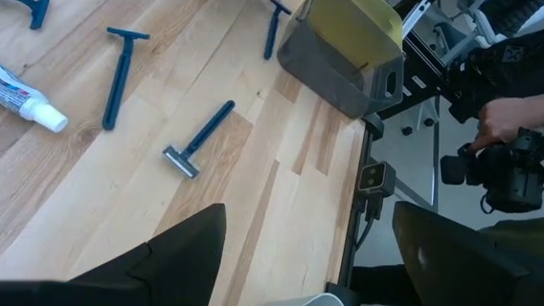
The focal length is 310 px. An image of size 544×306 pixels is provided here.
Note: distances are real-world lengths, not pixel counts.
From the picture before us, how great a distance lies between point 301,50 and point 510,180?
1.062ft

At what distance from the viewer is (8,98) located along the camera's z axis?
0.250 meters

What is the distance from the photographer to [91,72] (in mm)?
312

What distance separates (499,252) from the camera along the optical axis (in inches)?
2.58

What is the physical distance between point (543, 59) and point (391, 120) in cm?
163.3

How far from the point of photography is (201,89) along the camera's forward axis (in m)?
0.377

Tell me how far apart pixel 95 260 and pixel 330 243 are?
0.270m

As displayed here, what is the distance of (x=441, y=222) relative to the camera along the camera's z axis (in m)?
0.084

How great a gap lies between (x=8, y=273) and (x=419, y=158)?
8.013 ft

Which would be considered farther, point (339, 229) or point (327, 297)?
point (339, 229)

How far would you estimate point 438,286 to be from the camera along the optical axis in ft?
0.260

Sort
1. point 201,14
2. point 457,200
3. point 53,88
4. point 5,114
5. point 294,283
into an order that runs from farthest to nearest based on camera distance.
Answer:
point 457,200
point 201,14
point 294,283
point 53,88
point 5,114

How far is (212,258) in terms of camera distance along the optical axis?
0.295 ft

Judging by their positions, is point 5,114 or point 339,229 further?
point 339,229

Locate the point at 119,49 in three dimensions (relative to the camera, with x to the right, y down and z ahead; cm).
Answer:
(-16.2, -11.0, 33.6)

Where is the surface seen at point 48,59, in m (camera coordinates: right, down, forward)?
(-0.206, -0.086, 0.294)

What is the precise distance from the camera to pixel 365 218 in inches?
17.34

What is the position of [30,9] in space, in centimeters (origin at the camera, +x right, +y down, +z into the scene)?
(-22.7, -13.5, 30.0)

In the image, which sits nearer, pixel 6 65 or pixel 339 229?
pixel 6 65

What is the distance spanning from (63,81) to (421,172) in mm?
2337

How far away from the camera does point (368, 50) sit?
0.545 m

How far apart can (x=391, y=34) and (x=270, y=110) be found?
357 mm

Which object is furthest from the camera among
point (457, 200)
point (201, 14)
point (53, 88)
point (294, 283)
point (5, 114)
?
point (457, 200)
